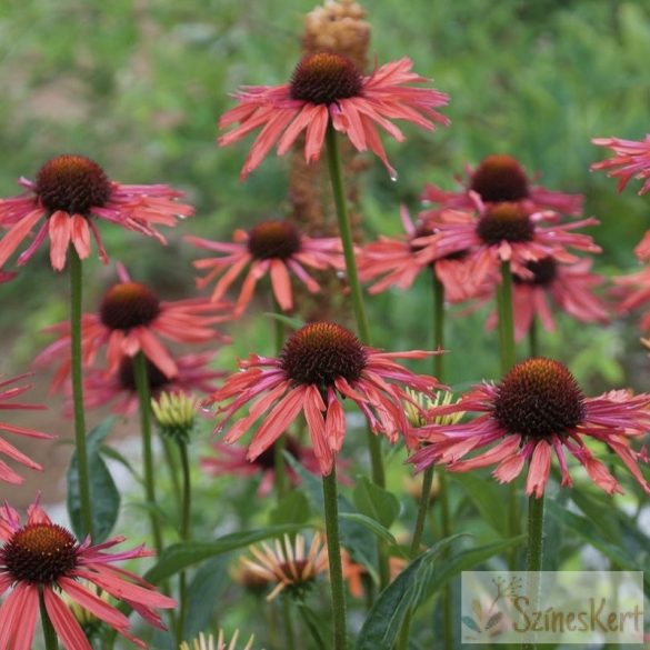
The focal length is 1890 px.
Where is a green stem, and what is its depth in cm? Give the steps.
Position in the image: (359, 316)
Edges: (332, 126), (386, 586)
Size in pixels = sqrt((386 - 332)^2 + (586 - 126)^2) = 463 px
Real size: about 20.2 cm
Depth = focal length * real size / size in pixels = 1890 * 20.2 / 463 = 82.5 cm
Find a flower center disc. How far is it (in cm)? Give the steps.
Position in the image: (539, 399)
Edges: (495, 402), (583, 397)
Size in pixels = sqrt((583 - 495)^2 + (402 - 397)^2) = 88 px
Real size: about 3.4 cm
Depth = focal length * real size / size in pixels = 1890 * 3.4 / 88 = 73.0 cm
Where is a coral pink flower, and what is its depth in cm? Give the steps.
Position in the image: (319, 391)
Edges: (206, 402), (432, 378)
Size in pixels = sqrt((432 - 206)^2 + (402 - 378)^2) = 227 px
Real size: about 8.8 cm
Depth = focal length * real size / size in pixels = 1890 * 8.8 / 227 = 73.3 cm
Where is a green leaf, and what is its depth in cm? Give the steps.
Position in the image: (209, 550)
Edges: (147, 571), (302, 527)
Size in pixels = sqrt((302 - 147)^2 + (571 - 527)^2) = 161 px
Real size: about 6.7 cm
Depth = focal length * real size / size in pixels = 1890 * 6.7 / 161 = 78.7 cm
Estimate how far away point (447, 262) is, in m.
0.923
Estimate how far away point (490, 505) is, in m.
0.834
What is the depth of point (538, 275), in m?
0.991
